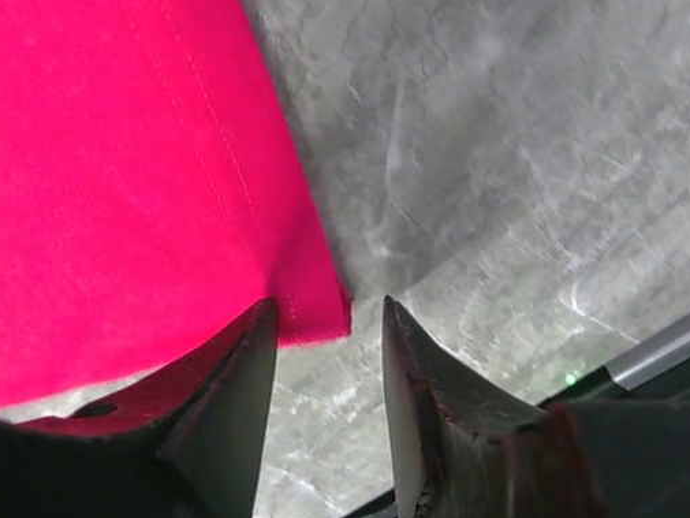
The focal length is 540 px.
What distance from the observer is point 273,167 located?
12.7 centimetres

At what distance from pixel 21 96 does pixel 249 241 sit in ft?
0.197

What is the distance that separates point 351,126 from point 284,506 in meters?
0.180

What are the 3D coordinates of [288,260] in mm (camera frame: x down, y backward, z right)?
(0, -145, -15)

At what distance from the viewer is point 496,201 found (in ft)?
0.450

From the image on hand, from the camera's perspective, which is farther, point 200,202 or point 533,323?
point 533,323

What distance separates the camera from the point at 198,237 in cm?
13.9

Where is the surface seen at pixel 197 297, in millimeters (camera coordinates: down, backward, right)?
(11, -152, -42)

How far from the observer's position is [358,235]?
0.143m

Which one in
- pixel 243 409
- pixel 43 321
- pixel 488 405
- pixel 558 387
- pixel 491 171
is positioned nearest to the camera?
pixel 488 405

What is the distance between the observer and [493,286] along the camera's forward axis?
15.6 cm

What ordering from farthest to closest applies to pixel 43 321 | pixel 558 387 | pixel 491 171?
pixel 558 387
pixel 43 321
pixel 491 171

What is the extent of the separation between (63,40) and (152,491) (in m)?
0.091

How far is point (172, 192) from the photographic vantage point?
0.130m

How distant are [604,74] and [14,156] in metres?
0.135

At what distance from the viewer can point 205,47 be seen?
10.8 centimetres

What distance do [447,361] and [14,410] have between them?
16.0 cm

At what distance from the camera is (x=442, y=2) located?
10.6 centimetres

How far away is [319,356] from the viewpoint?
173 millimetres

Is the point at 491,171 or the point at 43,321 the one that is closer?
the point at 491,171

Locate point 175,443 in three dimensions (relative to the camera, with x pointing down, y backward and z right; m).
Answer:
(0.022, -0.066, -0.021)

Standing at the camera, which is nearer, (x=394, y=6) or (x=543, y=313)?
(x=394, y=6)

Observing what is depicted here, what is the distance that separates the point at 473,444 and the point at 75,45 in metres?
0.108
